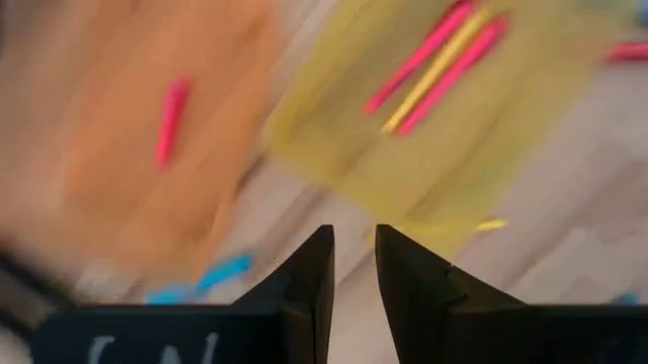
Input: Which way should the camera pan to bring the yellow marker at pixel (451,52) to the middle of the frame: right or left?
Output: right
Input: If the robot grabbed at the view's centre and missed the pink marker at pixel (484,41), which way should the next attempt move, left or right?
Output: right
